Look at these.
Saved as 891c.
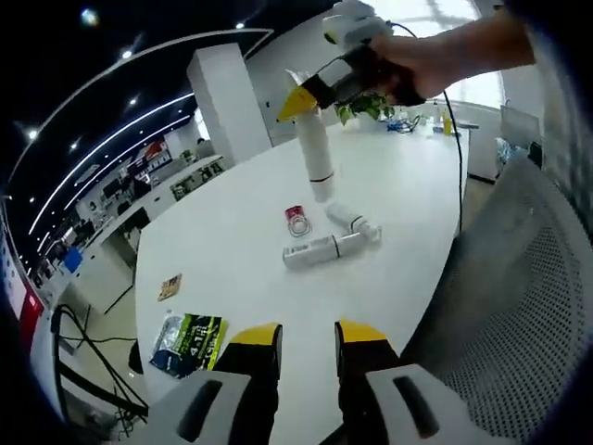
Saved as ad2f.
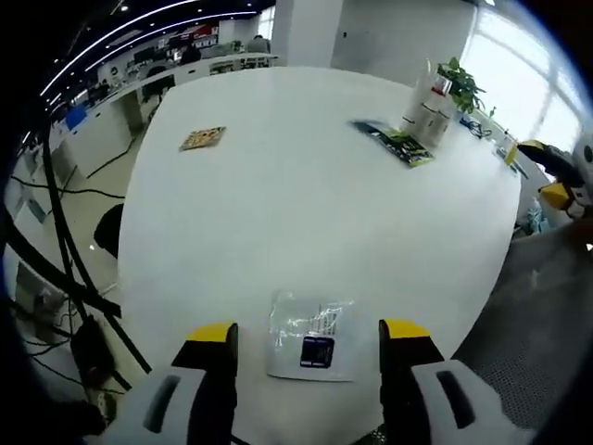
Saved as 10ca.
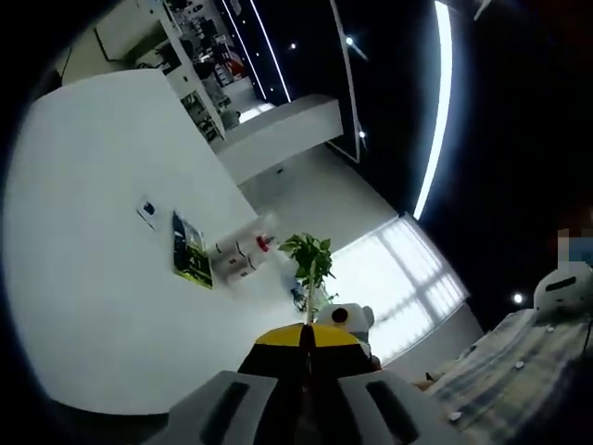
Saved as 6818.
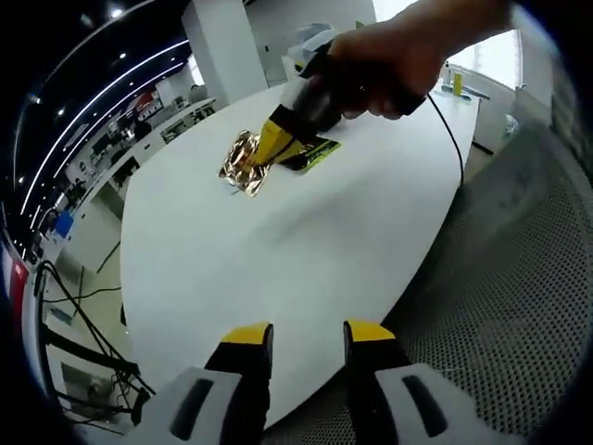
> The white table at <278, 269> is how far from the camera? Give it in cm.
20.3 cm
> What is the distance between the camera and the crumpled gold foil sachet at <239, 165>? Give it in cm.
19.6 cm
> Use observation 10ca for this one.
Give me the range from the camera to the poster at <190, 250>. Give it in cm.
34.1 cm
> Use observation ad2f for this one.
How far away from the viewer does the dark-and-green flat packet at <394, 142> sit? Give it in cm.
28.7 cm
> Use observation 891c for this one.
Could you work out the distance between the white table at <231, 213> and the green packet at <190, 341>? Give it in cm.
38.6 cm
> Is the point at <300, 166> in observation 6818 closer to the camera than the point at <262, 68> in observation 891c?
yep
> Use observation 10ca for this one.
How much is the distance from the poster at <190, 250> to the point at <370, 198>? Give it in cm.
305.5 cm
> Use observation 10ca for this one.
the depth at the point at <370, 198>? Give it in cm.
304.7 cm
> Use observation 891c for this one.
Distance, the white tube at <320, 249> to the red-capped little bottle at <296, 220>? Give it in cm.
10.4 cm
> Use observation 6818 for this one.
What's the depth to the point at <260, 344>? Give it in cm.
8.1 cm
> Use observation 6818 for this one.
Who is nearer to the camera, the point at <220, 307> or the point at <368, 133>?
the point at <220, 307>
